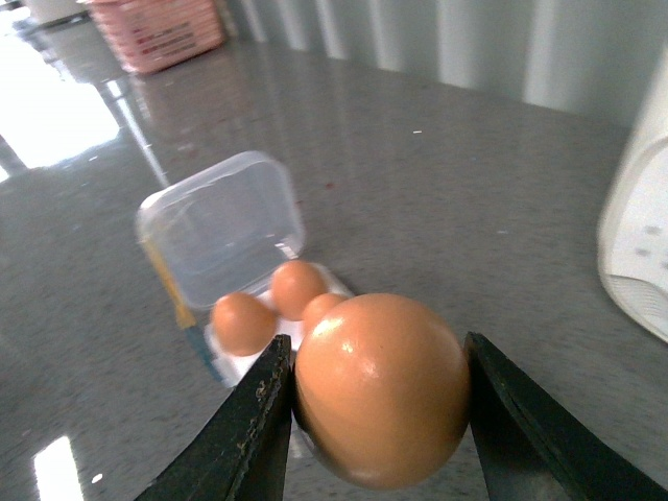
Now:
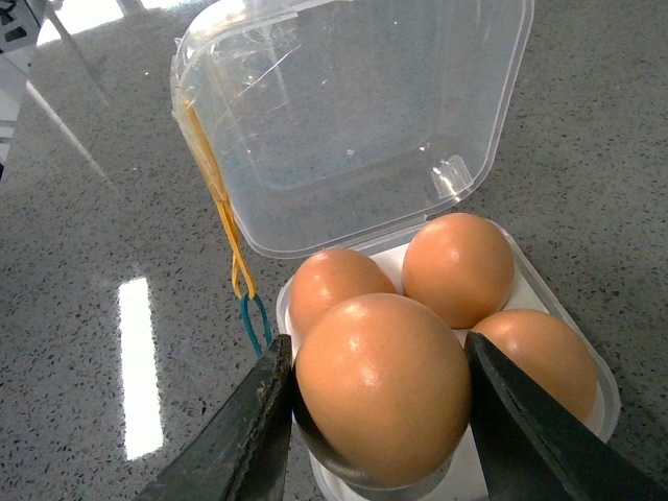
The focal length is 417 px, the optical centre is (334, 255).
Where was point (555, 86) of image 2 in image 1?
[356, 181]
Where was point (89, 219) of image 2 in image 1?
[58, 335]
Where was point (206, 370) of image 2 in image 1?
[172, 396]
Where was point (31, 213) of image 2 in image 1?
[7, 344]
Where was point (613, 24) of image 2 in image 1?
[383, 139]
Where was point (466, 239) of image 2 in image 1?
[297, 272]
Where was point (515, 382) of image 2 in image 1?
on the gripper
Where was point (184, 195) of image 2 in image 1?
[129, 301]
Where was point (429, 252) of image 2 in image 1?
[281, 283]
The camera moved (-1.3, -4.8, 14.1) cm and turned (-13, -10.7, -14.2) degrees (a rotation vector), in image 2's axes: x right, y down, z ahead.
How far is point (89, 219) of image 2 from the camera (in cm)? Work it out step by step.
Match in image 1: (58, 335)
Lens distortion: small
Corrected for the turn = (58, 335) rotated by (13, 10.7, 14.2) degrees = (160, 183)
Disparity in x = 160 - 89 = 71 px
Pixels from centre = 160 - 334 = -174 px
Depth = (focal length * move right - pixels from centre * move ahead) / disparity = (417 * (-1.3) - (-174) * 14.1) / 71 = (-542.1 - (-2453.4)) / 71 = 1911.3 / 71 = 26.9 cm
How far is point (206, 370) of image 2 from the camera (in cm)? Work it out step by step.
Match in image 1: (172, 396)
Lens distortion: small
Corrected for the turn = (172, 396) rotated by (13, 10.7, 14.2) degrees = (245, 262)
Disparity in y = 262 - 370 = -108 px
Pixels from centre = 262 - 255 = 7 px
Depth = (focal length * move down - pixels from centre * move ahead) / disparity = (417 * (-4.8) - 7 * 14.1) / (-108) = (-2001.6 - 98.7) / (-108) = -2100.3 / (-108) = 19.4 cm
